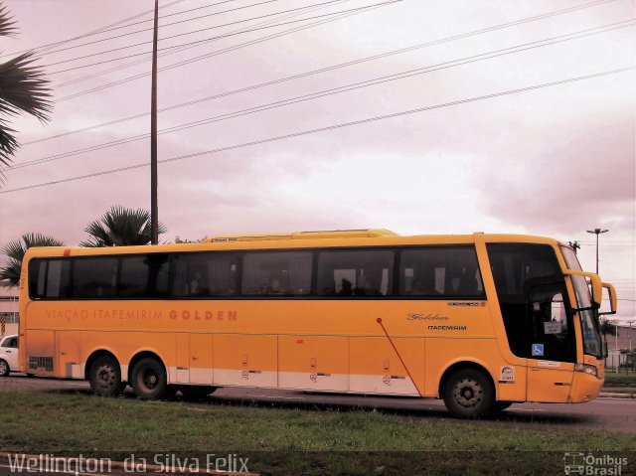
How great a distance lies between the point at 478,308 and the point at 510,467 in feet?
22.6

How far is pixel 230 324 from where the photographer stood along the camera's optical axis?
61.6ft

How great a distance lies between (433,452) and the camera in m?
10.5

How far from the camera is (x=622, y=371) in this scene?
4647 centimetres

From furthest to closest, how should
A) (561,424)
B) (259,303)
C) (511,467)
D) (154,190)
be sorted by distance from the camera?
(154,190) > (259,303) > (561,424) > (511,467)

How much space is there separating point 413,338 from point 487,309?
1.61 meters

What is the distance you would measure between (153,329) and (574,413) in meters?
9.76

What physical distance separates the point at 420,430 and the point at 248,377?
661cm

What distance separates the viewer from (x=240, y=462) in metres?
10.0

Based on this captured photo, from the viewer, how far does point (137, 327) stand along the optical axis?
65.6ft

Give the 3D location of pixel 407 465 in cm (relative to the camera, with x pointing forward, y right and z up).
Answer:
(973, 105, -266)

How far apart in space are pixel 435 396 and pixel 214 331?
5.38 meters

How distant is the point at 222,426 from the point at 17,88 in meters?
7.58

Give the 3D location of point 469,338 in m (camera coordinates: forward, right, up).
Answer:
(16.27, 2.97, -1.96)

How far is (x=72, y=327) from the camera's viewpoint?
20.9m

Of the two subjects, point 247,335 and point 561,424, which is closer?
point 561,424

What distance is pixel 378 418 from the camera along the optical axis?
13.8 meters

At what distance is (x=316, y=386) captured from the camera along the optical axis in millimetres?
17703

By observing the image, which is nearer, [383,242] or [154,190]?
[383,242]

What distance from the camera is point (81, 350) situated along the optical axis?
2078cm

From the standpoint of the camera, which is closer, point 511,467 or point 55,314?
point 511,467

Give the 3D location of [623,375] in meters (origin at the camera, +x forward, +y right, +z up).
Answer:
(39.38, 14.48, -6.50)

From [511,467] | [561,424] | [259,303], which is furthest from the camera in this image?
[259,303]
